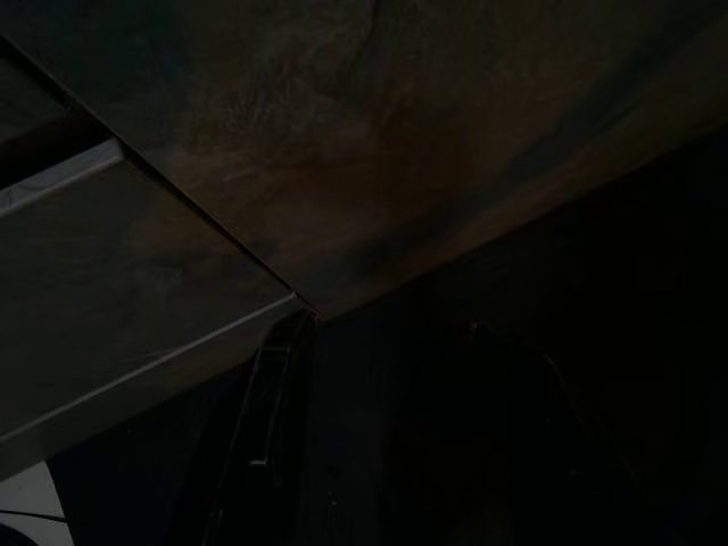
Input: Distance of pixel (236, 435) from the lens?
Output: 72 mm
